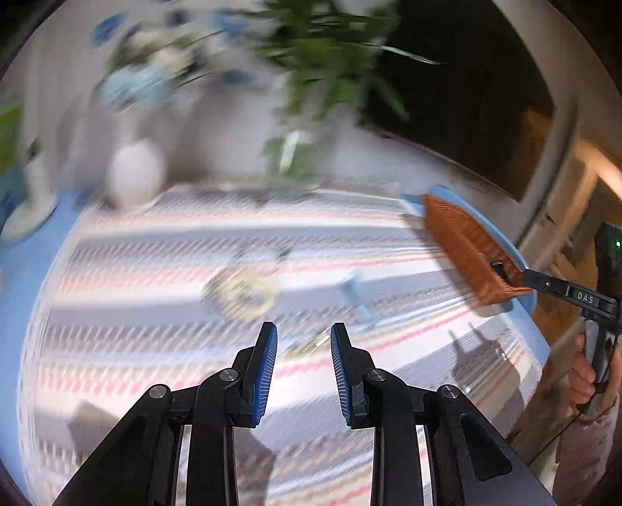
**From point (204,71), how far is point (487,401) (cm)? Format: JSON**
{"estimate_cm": 62.0}

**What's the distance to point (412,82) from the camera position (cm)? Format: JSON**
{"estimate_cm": 31.5}

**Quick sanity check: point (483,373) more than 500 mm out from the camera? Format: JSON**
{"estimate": false}

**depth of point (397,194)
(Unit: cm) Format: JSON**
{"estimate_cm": 60.4}

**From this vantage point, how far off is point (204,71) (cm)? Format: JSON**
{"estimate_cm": 26.2}

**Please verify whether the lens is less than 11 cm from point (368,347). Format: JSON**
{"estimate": false}

